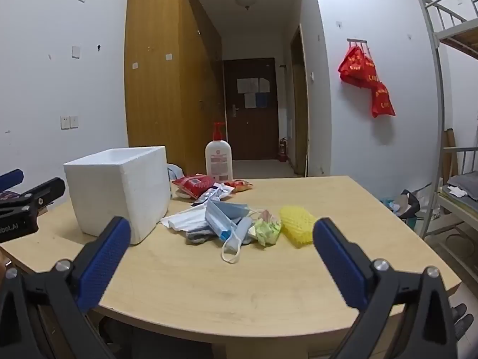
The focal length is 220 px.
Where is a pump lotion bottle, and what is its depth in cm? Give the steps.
Pixel: (217, 151)
Edges: (205, 153), (231, 151)
Size in the image = √((231 − 205)² + (153 − 151)²) = 26 px
Physical size ≈ 8.0 cm
Depth = focal length × physical size ÷ size in the image = 220 × 8.0 ÷ 26 = 67.7 cm
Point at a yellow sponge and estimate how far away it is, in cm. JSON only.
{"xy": [296, 219], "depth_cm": 38.3}
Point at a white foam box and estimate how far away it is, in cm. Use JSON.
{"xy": [124, 182], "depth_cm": 34.8}
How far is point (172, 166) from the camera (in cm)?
192.8
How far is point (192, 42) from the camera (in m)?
2.194
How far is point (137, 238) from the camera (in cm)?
37.1
